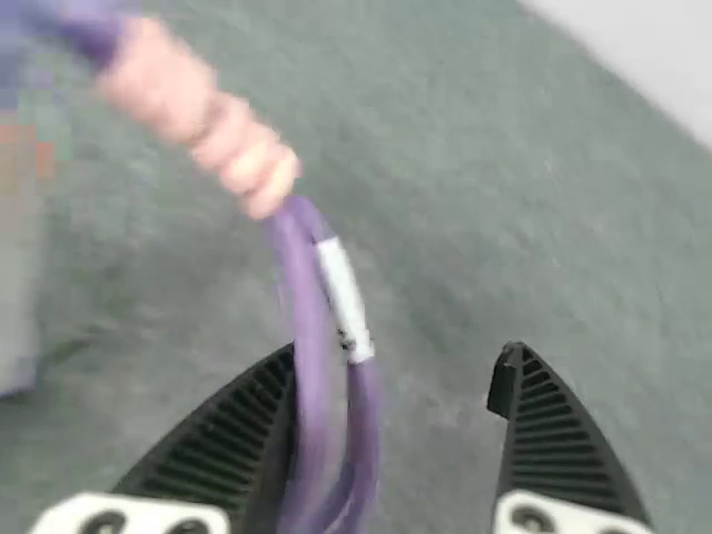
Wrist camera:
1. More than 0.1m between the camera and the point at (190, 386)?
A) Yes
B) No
A) Yes
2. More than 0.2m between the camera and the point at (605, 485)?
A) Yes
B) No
B) No
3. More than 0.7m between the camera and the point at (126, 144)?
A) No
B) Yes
A) No
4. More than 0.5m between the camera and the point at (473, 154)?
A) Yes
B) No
B) No
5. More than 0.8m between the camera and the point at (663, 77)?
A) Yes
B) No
B) No
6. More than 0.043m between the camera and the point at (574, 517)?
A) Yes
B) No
A) Yes
